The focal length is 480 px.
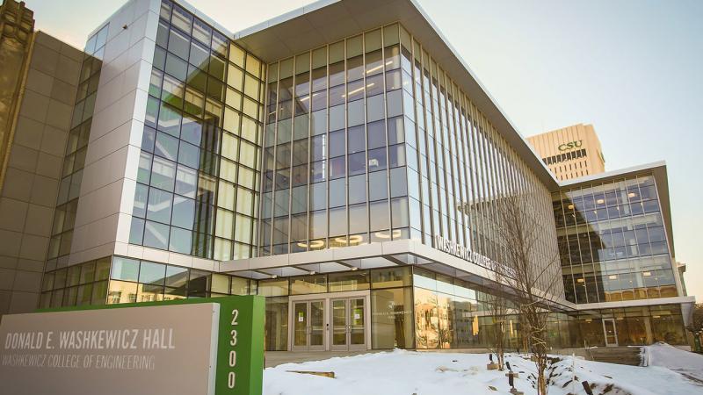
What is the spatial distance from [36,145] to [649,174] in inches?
2111

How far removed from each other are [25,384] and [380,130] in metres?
19.2

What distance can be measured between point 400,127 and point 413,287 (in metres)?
7.84

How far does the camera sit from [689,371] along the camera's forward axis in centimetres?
2025

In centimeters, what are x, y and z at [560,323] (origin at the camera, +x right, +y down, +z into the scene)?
(2006, 1212, 4656)

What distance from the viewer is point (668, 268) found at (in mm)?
46656

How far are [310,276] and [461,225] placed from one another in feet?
30.6

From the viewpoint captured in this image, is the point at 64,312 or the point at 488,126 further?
the point at 488,126

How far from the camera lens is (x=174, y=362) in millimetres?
5895

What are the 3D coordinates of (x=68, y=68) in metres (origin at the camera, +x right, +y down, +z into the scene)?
(-16.43, -7.47, 28.09)

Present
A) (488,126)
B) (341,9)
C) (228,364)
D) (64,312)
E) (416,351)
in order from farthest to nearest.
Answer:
(488,126) > (341,9) > (416,351) > (64,312) > (228,364)

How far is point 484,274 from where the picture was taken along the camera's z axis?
28.0 meters

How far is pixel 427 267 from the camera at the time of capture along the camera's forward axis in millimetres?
23828

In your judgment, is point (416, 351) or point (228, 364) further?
point (416, 351)

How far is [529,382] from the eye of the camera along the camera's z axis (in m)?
13.1

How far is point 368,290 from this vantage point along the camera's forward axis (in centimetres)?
2327

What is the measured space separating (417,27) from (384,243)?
1288 cm

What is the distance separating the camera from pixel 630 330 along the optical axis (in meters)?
48.2

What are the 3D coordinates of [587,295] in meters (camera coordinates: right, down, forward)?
(24.46, 10.16, 50.22)

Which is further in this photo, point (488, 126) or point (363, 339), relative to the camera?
point (488, 126)

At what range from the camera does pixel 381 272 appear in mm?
23266

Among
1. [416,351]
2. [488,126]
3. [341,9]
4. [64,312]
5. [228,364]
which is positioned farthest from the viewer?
[488,126]

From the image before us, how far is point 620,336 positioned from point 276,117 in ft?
137
